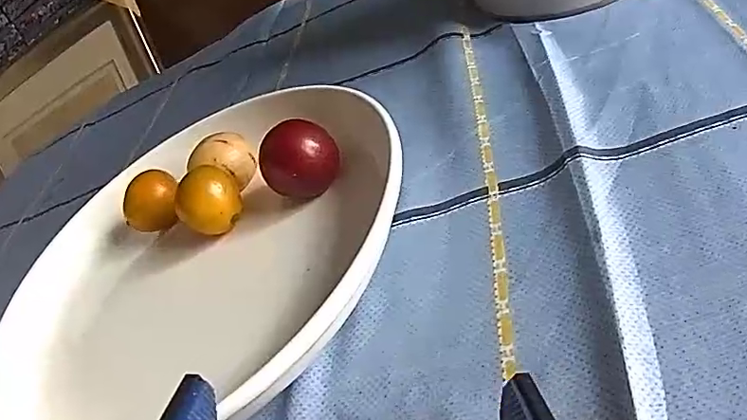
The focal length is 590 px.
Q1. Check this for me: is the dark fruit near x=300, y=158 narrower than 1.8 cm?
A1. No.

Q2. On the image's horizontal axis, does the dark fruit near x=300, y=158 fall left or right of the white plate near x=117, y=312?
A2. Right.

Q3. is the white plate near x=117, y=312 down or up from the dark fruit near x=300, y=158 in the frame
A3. Down.

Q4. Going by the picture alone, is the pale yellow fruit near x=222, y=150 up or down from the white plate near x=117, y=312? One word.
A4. Up.

